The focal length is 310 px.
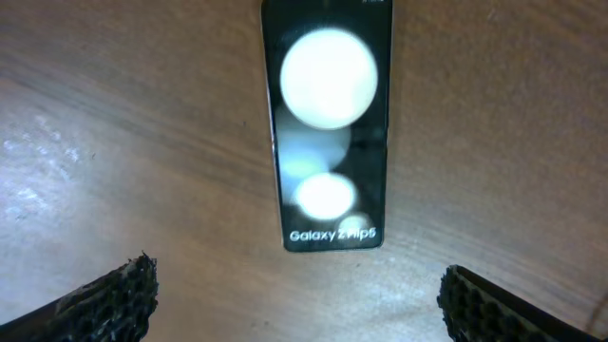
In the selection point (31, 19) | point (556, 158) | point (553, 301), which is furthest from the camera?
point (553, 301)

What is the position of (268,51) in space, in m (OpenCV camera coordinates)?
(-0.021, -0.068, 0.176)

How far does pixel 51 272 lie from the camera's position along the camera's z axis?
240 mm

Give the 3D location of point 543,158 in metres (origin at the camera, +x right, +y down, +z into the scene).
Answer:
(0.158, -0.009, 0.201)

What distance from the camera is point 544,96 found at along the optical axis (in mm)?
188

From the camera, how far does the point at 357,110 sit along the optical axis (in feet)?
0.608

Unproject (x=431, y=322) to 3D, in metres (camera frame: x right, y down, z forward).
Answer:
(0.104, 0.123, 0.250)

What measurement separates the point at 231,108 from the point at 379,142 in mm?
95

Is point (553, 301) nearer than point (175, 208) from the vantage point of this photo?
No

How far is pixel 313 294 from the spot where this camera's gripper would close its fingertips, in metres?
0.160

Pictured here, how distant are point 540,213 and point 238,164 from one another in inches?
8.37

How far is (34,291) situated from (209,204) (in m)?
0.170

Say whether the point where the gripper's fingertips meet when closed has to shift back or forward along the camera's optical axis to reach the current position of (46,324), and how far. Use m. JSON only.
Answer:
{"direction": "back", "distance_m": 0.038}

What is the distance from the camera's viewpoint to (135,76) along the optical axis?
188 millimetres

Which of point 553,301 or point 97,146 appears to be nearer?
point 97,146

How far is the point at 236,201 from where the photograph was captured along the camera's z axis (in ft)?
0.708

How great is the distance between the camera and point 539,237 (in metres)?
0.221

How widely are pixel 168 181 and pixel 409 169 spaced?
0.538 feet

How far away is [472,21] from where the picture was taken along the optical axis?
17.5 centimetres

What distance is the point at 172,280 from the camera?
24.0 cm

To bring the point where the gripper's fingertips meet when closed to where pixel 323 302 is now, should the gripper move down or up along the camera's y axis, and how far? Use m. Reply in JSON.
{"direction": "down", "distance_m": 0.070}

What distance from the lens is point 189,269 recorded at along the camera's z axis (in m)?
0.236

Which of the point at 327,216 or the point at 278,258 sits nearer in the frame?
the point at 327,216

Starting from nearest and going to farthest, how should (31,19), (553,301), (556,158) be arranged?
(31,19), (556,158), (553,301)

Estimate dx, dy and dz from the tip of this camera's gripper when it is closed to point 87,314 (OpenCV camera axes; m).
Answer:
(-0.045, -0.003, -0.030)

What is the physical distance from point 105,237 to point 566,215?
13.13 inches

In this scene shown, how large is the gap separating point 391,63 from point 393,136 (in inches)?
1.77
